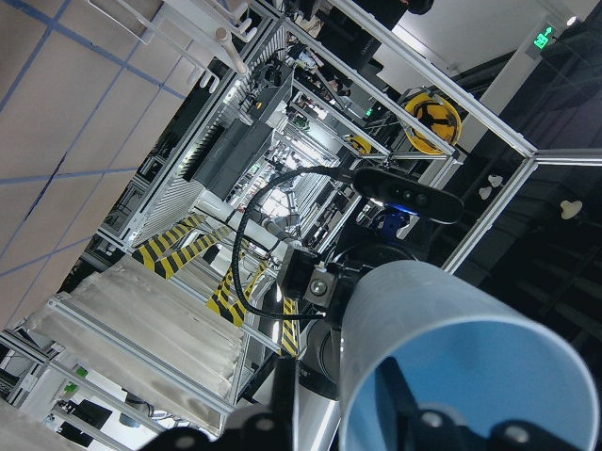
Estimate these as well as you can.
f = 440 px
Prompt: How far does the camera sit from the spot at pixel (x=118, y=195) (centimeters)?
Response: Roughly 125.3 cm from the viewpoint.

Prompt: quick q: the spot at pixel (x=151, y=72) farther from cam than the spot at pixel (x=561, y=389)? (Y/N)
Response: Y.

Prompt: Could you figure out which of the spot at pixel (x=69, y=72) and the spot at pixel (x=199, y=329) is farther away?
Response: It would be the spot at pixel (x=199, y=329).

Prompt: Please report the distance between the lens and the spot at pixel (x=146, y=136). In centimeters, please.
Response: 113.7 cm.

Prompt: What distance separates the spot at pixel (x=138, y=328) from the camera (centimeters)?
Response: Roughly 257.7 cm.

